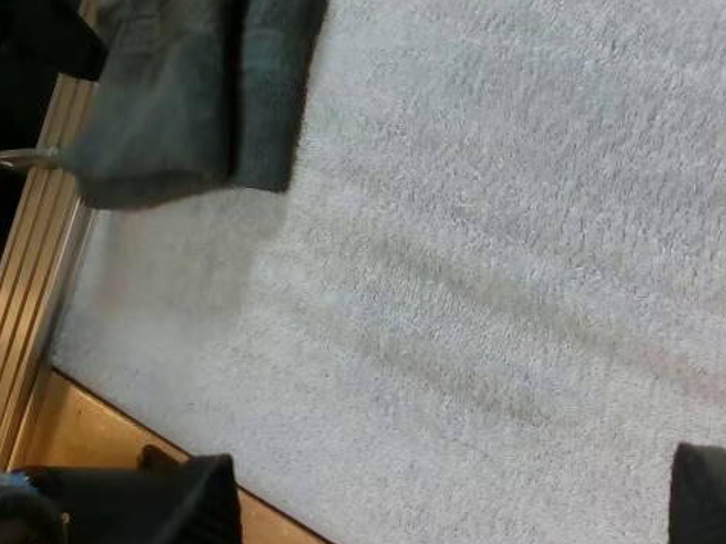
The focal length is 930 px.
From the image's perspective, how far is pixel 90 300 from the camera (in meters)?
0.666

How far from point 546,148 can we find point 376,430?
164mm

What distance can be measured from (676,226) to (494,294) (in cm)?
9.2

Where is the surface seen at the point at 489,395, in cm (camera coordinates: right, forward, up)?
(5.9, 43.1, -5.8)

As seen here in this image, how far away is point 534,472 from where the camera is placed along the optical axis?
408mm

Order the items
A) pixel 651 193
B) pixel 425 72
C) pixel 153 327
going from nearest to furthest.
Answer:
pixel 651 193
pixel 425 72
pixel 153 327

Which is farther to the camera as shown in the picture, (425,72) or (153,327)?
(153,327)

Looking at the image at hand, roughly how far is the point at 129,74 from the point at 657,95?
36.5cm

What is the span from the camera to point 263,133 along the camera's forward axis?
0.525 meters

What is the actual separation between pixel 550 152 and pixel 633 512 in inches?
6.54

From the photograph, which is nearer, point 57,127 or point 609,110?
point 609,110

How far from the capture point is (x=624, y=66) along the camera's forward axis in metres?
0.413

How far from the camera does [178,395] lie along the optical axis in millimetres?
584

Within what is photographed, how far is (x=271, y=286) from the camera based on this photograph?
546 mm

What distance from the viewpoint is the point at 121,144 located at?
0.585 meters

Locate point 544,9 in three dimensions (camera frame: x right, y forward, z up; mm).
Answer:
(87, 448, 125)

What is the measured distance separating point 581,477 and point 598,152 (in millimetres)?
144

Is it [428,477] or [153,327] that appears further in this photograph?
[153,327]

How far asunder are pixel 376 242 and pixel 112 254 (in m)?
0.243

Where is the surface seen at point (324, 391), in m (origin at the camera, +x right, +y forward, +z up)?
(-0.021, 0.502, -0.065)

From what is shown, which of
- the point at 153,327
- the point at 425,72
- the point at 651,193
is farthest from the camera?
the point at 153,327

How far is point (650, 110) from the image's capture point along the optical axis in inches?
15.78

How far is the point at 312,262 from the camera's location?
1.724 ft
